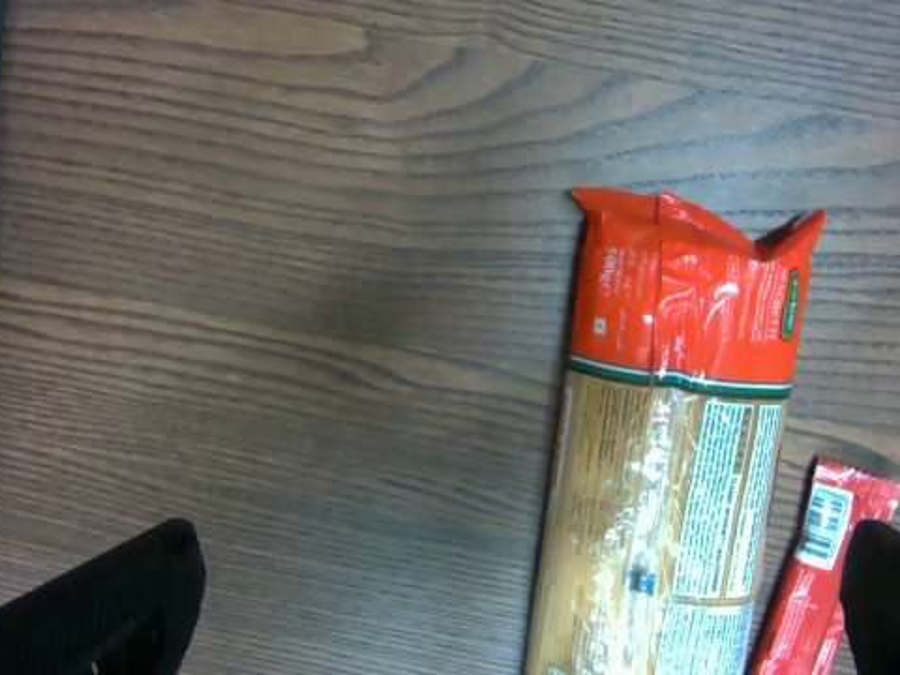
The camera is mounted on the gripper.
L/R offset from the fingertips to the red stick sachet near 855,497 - 137 mm right
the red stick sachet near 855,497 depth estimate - 242 mm
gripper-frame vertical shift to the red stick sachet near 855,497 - 92 mm down
